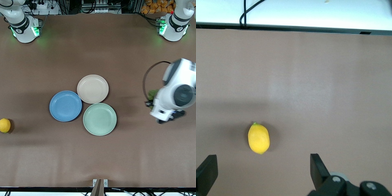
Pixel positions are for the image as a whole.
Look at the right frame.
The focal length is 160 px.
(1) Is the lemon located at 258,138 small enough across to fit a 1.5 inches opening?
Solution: No
